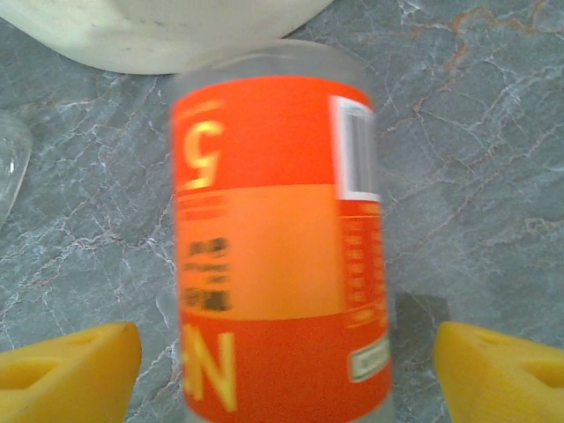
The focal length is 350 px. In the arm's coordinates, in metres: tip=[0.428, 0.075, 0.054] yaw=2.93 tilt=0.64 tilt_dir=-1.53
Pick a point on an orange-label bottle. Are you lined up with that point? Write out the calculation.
Orange-label bottle: at (282, 219)
Where the gripper would land if it went straight down: (286, 338)
Error right in the image ≈ 0.004 m
Error up in the image ≈ 0.029 m
Image right, in the arm's axes = (cos(yaw), sin(yaw)) = (cos(2.93), sin(2.93)) = (-0.978, 0.210)
Image up, in the arm's axes = (-sin(yaw), cos(yaw)) = (-0.210, -0.978)
Move = error right × image right + error up × image up = 0.004 × (-0.978, 0.210) + 0.029 × (-0.210, -0.978) = (-0.010, -0.028) m
New position = tip + move = (0.428, 0.075) + (-0.010, -0.028) = (0.418, 0.047) m
Length of the move = √((-0.010)² + (-0.028)²) = 0.030 m
Lined up (within 0.02 m)? 0.030 ≥ 0.02, so no
